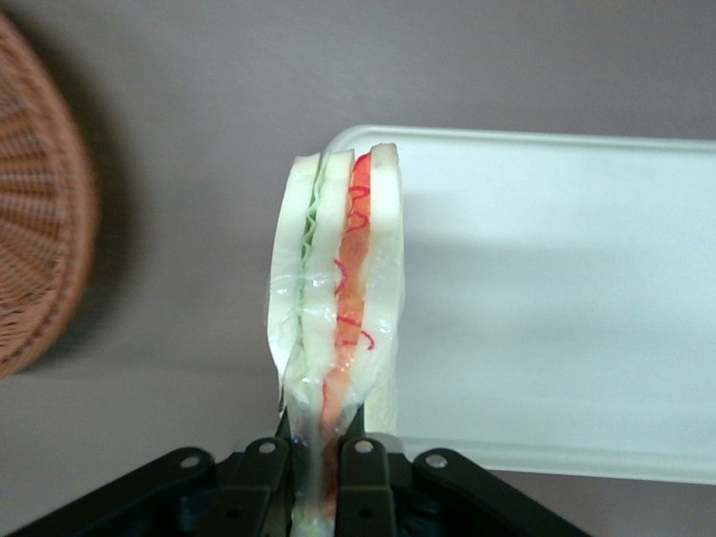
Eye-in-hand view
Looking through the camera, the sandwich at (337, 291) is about 5.7 inches away.
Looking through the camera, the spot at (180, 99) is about 12.0 inches away.
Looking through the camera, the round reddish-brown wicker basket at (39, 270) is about 12.9 inches away.
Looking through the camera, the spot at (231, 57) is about 11.7 inches away.
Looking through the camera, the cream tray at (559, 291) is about 12.9 inches away.
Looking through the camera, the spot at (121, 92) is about 12.0 inches away.
